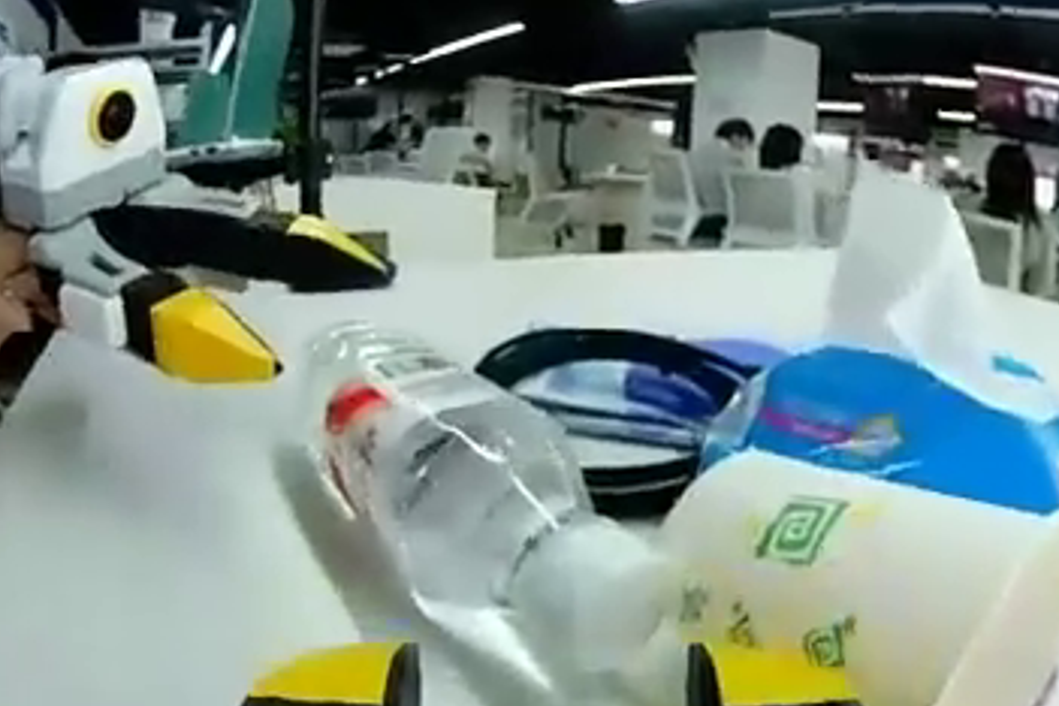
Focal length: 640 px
Question: From the camera's view, would pushing the bottle near (x=460, y=472) on its right side make it slide toward the white paper cup near (x=942, y=595)?
Answer: No

Question: In an unmirrored copy of the camera image, which side of the bottle near (x=460, y=472) would the white paper cup near (x=942, y=595) appear on: left or right?
Answer: Right

Question: If the true camera distance of the white paper cup near (x=942, y=595) were mistakenly recorded as the distance of the bottle near (x=460, y=472), would the recorded value for the bottle near (x=460, y=472) be too high or too low?
Answer: Too low

Question: Which of the white paper cup near (x=942, y=595) or the bottle near (x=460, y=472) has the larger y coordinate if y increases downward in the image?
Answer: The white paper cup

